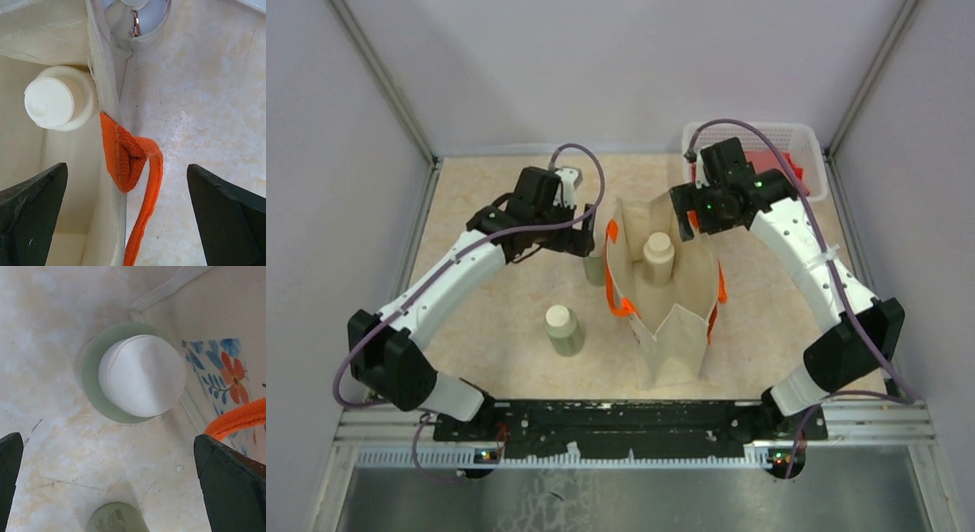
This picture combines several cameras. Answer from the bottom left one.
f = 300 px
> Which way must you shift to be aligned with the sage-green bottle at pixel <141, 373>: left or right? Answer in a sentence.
With the gripper as reference, the sage-green bottle at pixel <141, 373> sits to the right.
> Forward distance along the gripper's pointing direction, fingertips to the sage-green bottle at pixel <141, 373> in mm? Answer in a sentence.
To be level with the sage-green bottle at pixel <141, 373>, the gripper must still advance 38 mm.
